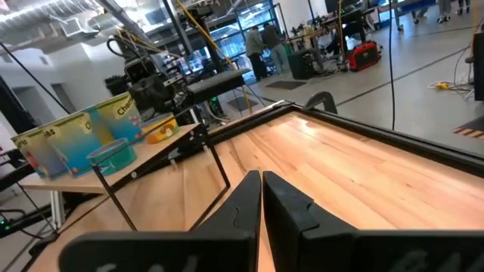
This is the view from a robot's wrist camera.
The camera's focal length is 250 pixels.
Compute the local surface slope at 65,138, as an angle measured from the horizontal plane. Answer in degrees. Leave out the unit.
87

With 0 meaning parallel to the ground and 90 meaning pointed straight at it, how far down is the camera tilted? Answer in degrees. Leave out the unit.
19

